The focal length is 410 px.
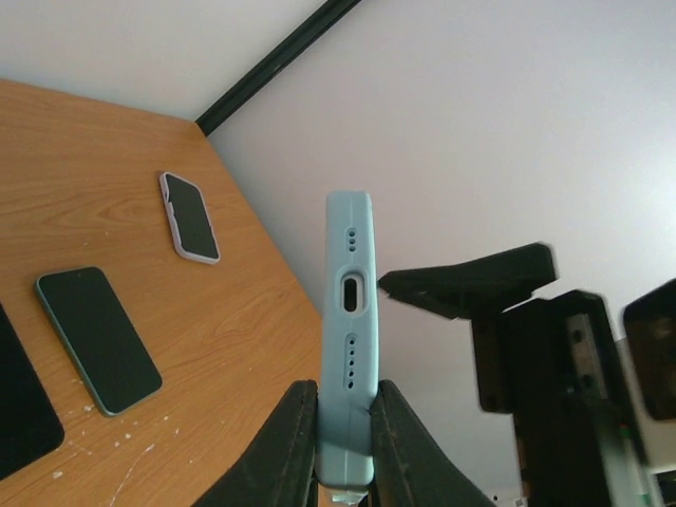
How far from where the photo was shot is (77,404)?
0.353 meters

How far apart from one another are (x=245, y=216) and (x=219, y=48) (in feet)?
0.952

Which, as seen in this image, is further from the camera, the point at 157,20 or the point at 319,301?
the point at 319,301

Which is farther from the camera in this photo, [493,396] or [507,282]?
[493,396]

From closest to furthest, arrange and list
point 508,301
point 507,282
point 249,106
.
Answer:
point 507,282
point 508,301
point 249,106

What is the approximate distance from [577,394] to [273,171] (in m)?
0.755

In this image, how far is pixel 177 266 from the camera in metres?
0.553

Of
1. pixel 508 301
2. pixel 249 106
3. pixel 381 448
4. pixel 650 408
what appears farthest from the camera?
pixel 249 106

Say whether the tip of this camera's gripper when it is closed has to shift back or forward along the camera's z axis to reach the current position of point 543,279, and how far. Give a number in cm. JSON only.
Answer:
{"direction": "forward", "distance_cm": 9.3}

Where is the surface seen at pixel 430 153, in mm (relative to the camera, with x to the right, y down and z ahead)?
(177, -186, 762)

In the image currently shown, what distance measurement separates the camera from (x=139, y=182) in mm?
583

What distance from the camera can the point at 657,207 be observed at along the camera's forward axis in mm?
666

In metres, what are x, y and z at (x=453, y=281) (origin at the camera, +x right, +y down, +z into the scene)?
(0.054, 0.012, 0.186)

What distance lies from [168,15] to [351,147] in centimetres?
37.6

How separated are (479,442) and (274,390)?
490 mm

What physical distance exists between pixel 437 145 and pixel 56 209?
1.971 ft

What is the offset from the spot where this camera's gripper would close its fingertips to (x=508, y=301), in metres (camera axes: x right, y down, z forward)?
(0.087, -0.011, 0.113)

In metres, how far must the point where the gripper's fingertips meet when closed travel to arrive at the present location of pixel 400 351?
0.775

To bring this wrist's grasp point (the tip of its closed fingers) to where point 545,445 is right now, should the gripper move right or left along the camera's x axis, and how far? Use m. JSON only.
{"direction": "right", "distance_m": 0.092}

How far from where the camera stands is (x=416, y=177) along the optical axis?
77.6 centimetres

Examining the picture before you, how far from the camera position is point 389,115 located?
772 millimetres

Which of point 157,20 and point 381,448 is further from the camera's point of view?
point 157,20

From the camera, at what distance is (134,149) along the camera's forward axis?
611 mm

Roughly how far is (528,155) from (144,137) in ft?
2.101

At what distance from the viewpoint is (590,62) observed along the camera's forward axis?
26.11 inches

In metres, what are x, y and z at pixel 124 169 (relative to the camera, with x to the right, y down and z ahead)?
(-0.291, -0.118, 0.567)

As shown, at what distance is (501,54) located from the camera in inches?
27.53
